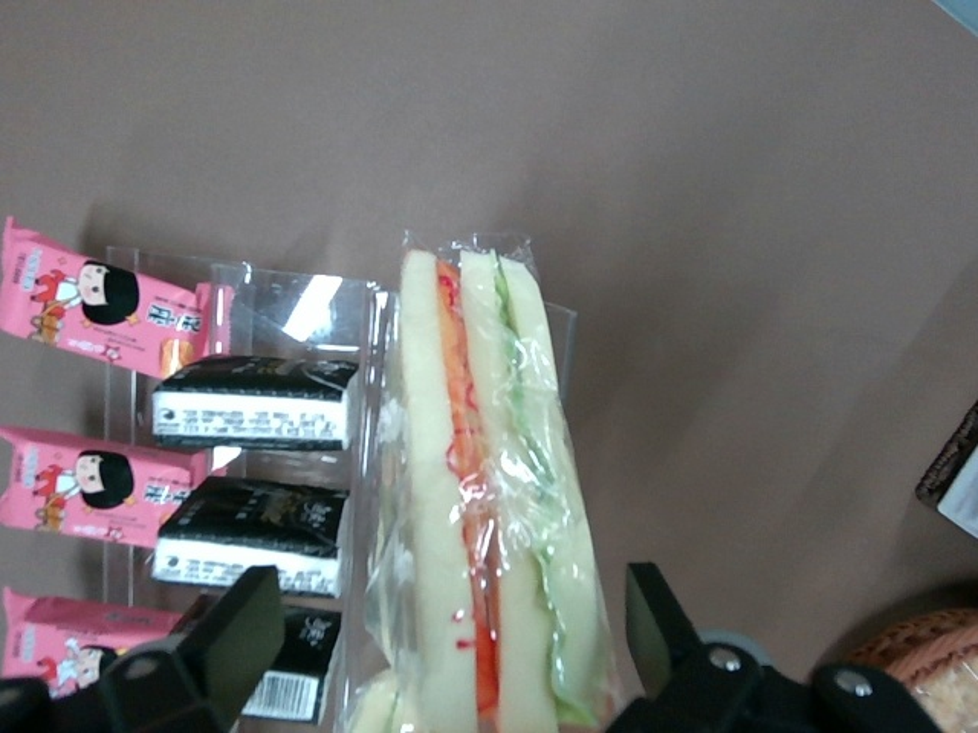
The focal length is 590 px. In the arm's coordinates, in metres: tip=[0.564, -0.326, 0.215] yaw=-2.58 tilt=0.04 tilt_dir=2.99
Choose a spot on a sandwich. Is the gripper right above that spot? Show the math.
Sandwich: at (472, 503)
Where the gripper would land: (458, 569)
Offset right in the picture ≈ 0.004 m
Offset up in the picture ≈ 0.019 m
Picture right, in the arm's axes = (cos(yaw), sin(yaw)) = (cos(-2.58), sin(-2.58)) = (-0.846, -0.533)
Picture up, in the arm's axes = (-sin(yaw), cos(yaw)) = (0.533, -0.846)
Move = offset right × picture right + offset up × picture up = 0.004 × (-0.846, -0.533) + 0.019 × (0.533, -0.846) = (0.007, -0.018) m
New position = tip + move = (0.564, -0.326) + (0.007, -0.018) = (0.571, -0.344) m
Distance to move = √(0.007² + (-0.018)²) = 0.019 m
Lined up (within 0.02 m)? 0.019 < 0.02, so yes
